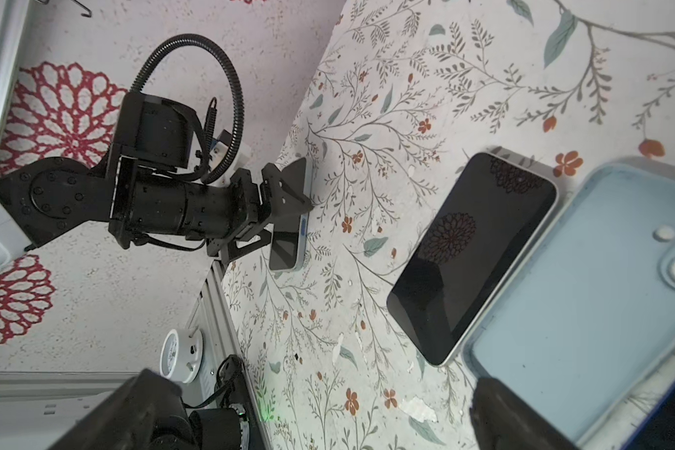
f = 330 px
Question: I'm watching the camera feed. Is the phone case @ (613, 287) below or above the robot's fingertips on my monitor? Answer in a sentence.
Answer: In the 2D image, the phone case @ (613, 287) is above the robot's fingertips.

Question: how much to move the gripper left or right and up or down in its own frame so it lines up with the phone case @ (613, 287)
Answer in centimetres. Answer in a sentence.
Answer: Shift 16.4 centimetres to the right and 2.9 centimetres down.

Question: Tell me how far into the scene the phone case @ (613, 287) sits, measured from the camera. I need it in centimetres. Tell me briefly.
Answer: About 18.3 centimetres.

